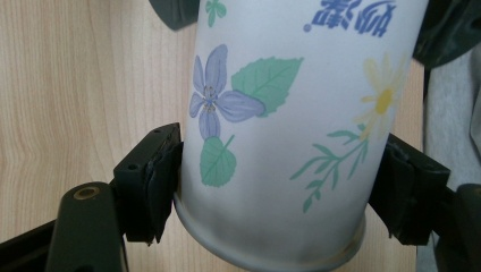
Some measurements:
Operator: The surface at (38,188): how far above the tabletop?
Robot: Its height is 0 mm.
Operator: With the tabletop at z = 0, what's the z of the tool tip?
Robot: The drop is 76 mm.
